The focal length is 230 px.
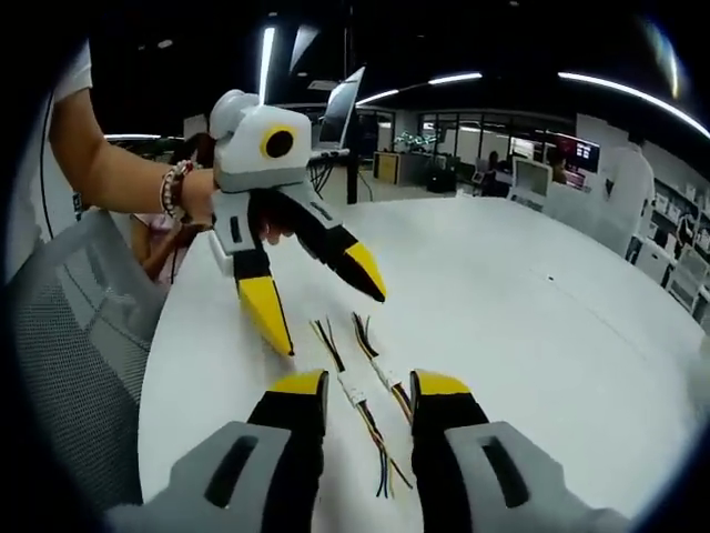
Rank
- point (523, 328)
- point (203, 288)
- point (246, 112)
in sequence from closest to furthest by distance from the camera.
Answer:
point (246, 112)
point (523, 328)
point (203, 288)

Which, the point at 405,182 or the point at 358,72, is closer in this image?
the point at 358,72

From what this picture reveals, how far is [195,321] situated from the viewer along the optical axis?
224 millimetres

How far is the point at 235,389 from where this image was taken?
0.16 m

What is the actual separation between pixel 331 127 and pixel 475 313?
681 millimetres

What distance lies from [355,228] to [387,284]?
0.21 meters

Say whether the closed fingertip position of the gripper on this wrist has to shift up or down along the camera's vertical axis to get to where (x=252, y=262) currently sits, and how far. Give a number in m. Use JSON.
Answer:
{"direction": "up", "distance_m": 0.060}

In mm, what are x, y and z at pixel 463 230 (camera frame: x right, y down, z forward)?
(224, -90, 492)

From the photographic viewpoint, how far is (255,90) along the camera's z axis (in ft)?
12.06

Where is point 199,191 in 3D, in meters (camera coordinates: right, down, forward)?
(-0.152, -0.073, 0.168)

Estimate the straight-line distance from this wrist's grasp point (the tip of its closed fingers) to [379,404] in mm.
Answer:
58

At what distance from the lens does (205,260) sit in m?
0.35

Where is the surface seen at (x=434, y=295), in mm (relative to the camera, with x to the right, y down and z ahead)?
(88, 32, 283)

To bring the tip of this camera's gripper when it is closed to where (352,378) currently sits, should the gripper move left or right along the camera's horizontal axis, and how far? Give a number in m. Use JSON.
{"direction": "left", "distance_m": 0.021}

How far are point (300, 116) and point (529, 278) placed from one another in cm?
39.3

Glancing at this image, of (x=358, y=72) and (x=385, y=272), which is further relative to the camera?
(x=358, y=72)

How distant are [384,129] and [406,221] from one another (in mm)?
6036

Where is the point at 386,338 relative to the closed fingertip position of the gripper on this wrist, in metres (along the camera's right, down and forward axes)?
(0.011, 0.011, 0.095)

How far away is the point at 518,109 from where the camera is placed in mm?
3253

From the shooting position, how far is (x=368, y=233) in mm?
454

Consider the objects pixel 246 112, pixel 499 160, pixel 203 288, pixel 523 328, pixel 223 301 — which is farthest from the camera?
pixel 499 160

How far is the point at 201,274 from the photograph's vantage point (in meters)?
0.31

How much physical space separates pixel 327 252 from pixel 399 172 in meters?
4.94

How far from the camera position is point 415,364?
7.62 inches

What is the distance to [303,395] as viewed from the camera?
86 millimetres

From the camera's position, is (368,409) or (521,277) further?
(521,277)

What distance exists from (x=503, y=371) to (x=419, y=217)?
45.0 centimetres
